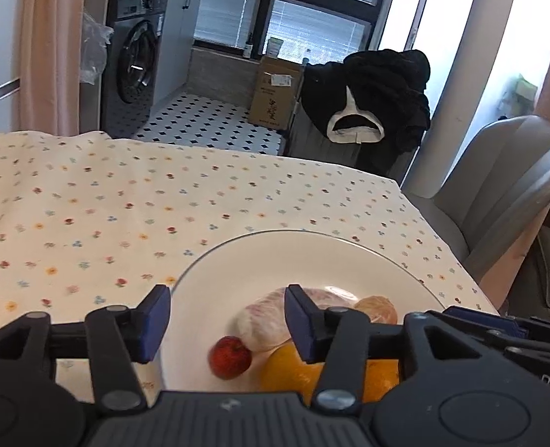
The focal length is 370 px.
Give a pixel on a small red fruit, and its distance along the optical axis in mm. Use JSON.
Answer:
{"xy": [229, 357], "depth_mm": 196}

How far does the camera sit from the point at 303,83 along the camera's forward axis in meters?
1.10

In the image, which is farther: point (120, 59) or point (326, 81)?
point (120, 59)

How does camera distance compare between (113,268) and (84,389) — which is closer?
(84,389)

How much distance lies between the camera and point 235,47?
98.31 inches

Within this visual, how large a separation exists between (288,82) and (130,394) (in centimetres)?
239.1

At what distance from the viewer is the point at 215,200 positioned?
0.35m

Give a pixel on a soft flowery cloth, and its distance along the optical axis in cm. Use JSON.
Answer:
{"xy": [36, 212], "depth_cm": 25.8}

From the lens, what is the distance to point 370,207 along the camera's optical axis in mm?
424

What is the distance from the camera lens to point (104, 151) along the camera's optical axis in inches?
14.20

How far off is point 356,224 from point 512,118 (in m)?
0.96

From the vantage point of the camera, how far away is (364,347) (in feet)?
0.28

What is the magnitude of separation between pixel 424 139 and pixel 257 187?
1011mm

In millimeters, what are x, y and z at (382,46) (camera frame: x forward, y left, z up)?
(2133, -736, 1142)

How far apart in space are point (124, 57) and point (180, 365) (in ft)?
5.32

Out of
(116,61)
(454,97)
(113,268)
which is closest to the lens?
(113,268)

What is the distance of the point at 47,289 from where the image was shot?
21.2cm

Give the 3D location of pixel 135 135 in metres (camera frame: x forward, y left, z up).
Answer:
(1.866, 0.759, 0.482)

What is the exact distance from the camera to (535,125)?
2.872 ft
